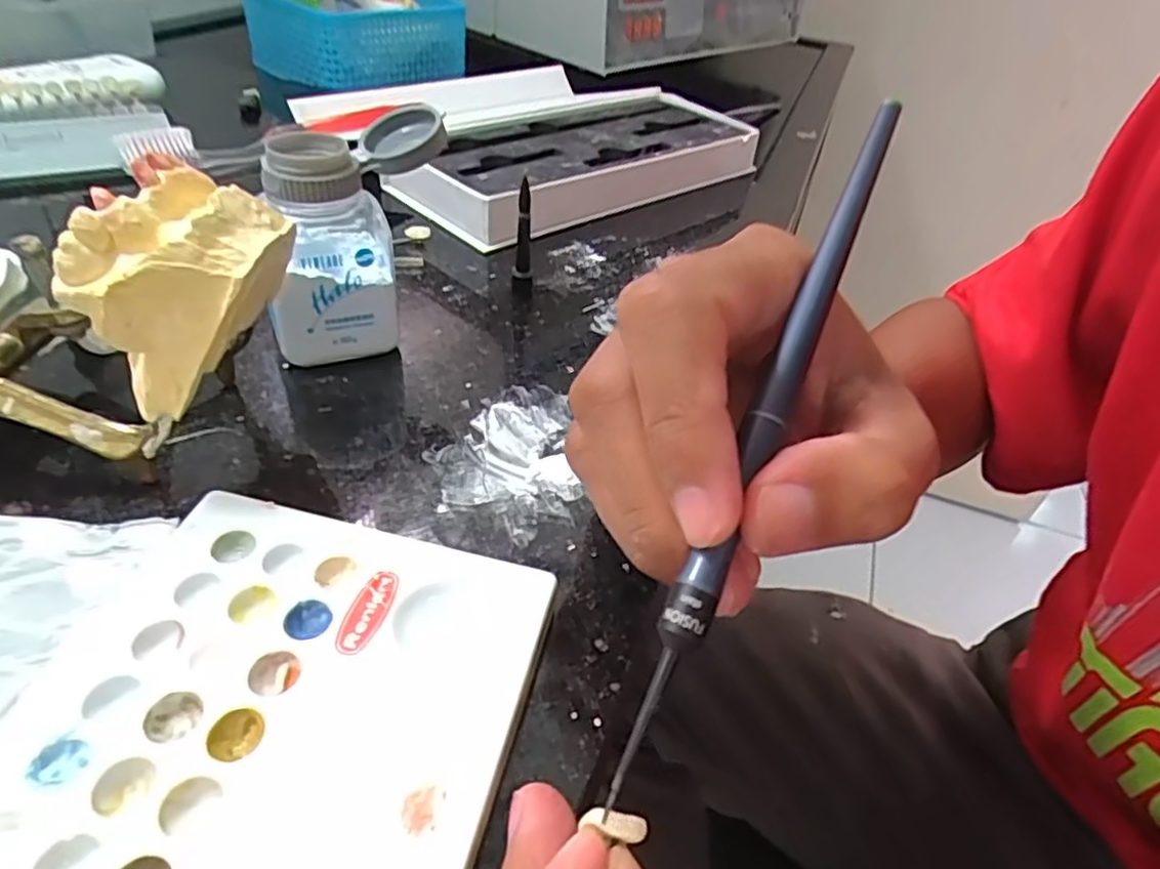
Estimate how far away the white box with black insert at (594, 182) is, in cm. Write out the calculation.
Edges: (411, 207), (723, 114)
Physical size across the view ≈ 18.6 cm
Size in pixels = √((723 − 411)² + (207 − 114)²) = 326 px
Focal length ≈ 700 px
Distance from the camera = focal length × physical size / size in pixels = 700 × 18.6 / 326 = 39.9 cm
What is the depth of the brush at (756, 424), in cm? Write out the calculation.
Edges: (888, 102), (611, 810)
Physical size across the view ≈ 15.1 cm
Size in pixels = √((888 − 611)² + (810 − 102)²) = 760 px
Distance from the camera = focal length × physical size / size in pixels = 700 × 15.1 / 760 = 13.9 cm
